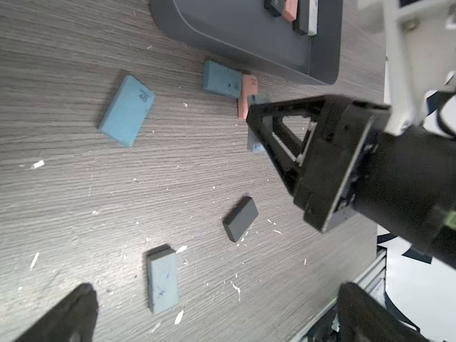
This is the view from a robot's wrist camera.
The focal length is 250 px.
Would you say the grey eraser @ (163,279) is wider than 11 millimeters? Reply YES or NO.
YES
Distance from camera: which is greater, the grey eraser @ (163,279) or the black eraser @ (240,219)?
The black eraser is deeper.
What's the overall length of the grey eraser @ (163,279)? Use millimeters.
It's 49 millimeters long.
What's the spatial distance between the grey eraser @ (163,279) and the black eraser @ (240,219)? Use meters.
I'd say 0.101 meters.
